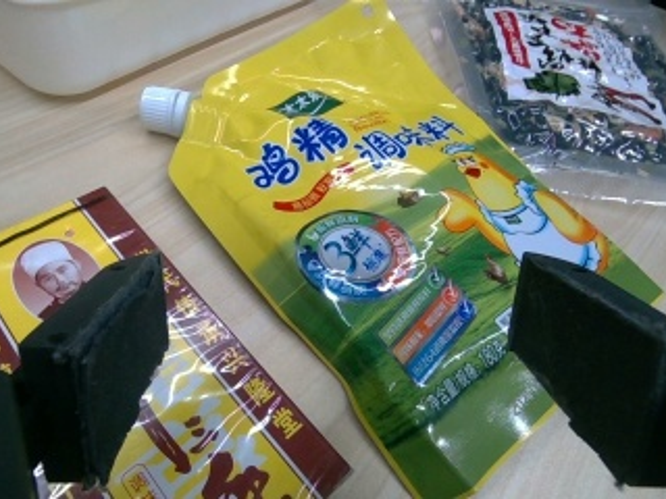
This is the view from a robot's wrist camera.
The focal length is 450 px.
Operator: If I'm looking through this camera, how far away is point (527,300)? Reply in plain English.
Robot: Point (527,300) appears at a camera distance of 3.7 in.
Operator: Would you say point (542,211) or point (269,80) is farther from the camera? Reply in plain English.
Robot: For point (542,211) versus point (269,80), the deeper object is point (269,80).
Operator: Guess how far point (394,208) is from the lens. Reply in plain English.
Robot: Point (394,208) sits 6.9 in from the camera.
